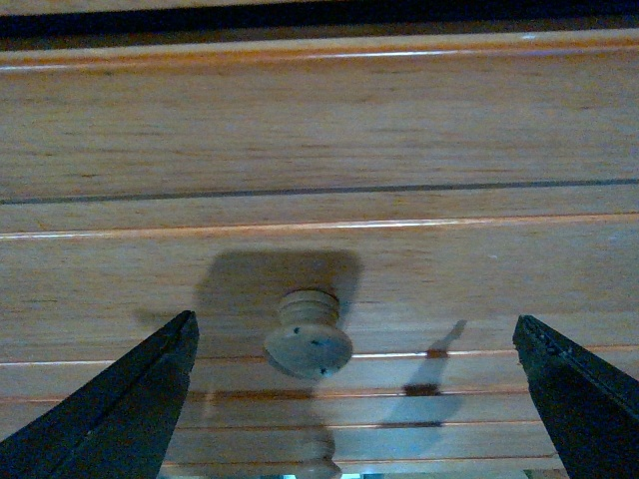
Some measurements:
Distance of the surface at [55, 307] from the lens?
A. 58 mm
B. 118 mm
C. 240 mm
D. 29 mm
B
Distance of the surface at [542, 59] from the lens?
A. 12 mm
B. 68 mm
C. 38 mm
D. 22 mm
B
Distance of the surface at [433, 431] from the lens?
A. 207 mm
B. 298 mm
A
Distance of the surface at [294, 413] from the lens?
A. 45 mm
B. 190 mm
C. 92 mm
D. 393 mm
B
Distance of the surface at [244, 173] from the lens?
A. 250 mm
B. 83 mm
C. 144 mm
B
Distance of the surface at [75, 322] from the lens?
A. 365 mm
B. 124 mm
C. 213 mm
B
